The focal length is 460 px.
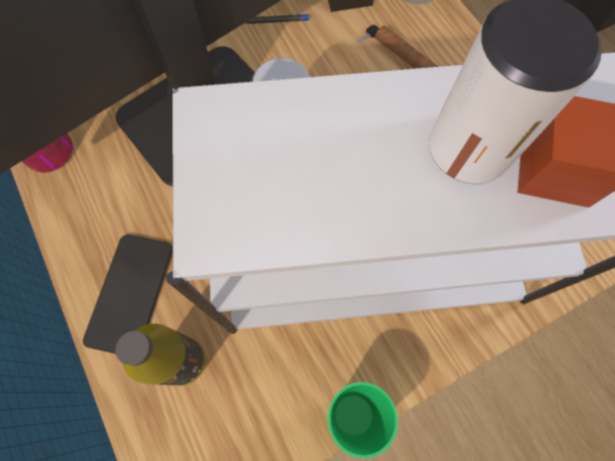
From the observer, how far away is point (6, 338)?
32.80 inches

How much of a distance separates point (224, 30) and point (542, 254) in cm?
47.4

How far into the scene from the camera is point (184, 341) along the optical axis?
49.1 centimetres

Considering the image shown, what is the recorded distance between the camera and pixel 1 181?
3.795 ft

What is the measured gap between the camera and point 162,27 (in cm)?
49.6

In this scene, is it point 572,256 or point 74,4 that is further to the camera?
point 572,256

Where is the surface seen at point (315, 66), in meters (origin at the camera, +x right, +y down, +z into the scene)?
(0.013, -0.266, 0.740)

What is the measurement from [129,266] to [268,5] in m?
0.40

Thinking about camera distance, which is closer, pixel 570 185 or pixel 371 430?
pixel 570 185

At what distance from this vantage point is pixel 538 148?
0.33m

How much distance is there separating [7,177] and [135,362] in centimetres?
105.2

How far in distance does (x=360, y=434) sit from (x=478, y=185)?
35.0cm

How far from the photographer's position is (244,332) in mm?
597

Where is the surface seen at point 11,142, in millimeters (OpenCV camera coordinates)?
(-333, -99, 512)

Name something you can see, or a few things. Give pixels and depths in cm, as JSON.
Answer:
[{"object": "phone", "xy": [128, 291], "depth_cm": 60.6}, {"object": "block", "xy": [573, 156], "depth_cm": 30.0}, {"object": "pen", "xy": [279, 18], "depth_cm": 76.1}, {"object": "cup", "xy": [362, 420], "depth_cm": 55.8}]

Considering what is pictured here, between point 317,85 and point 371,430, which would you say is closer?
point 317,85

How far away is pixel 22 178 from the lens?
2.200ft

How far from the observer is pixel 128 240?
0.63m
